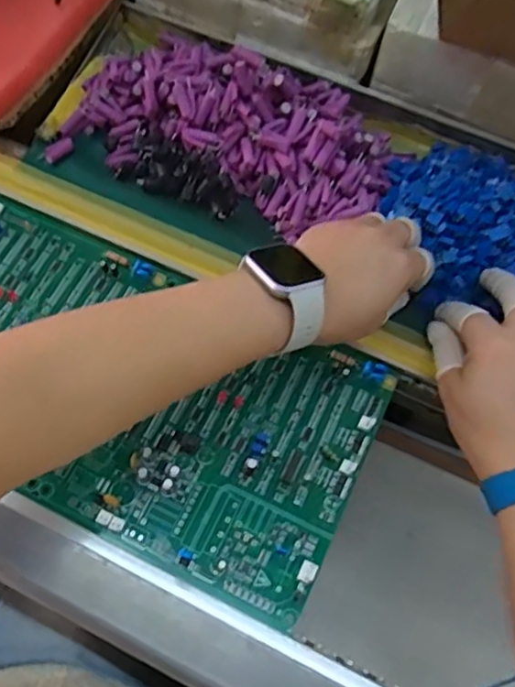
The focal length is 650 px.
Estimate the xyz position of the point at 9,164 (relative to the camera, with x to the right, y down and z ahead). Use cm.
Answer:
(-19.4, -13.9, 49.8)

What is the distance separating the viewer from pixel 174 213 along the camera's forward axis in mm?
492

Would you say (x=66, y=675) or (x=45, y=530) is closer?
(x=45, y=530)

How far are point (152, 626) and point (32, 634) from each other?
19.5cm

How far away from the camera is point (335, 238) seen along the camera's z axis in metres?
0.408

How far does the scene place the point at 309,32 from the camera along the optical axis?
55.7 centimetres

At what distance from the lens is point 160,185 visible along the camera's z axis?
19.32 inches

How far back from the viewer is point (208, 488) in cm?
41.1

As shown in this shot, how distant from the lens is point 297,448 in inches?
16.81

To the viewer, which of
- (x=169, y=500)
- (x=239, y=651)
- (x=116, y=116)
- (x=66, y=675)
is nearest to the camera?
(x=239, y=651)

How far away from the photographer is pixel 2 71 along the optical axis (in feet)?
1.614

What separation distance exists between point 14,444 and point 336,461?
211mm

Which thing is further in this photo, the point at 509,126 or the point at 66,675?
the point at 509,126

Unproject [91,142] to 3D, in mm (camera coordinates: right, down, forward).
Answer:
(-132, -158, 509)

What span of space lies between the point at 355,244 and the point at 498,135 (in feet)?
0.760

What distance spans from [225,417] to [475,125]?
327 mm

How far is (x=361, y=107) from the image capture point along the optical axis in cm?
53.7

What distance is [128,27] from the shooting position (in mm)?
565

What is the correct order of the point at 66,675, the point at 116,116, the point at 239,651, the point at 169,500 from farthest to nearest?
the point at 116,116
the point at 66,675
the point at 169,500
the point at 239,651

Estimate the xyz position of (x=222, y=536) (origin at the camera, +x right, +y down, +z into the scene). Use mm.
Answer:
(-22, 120, 399)

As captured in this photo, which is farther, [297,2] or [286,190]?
[297,2]

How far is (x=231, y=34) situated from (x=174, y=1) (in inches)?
2.33
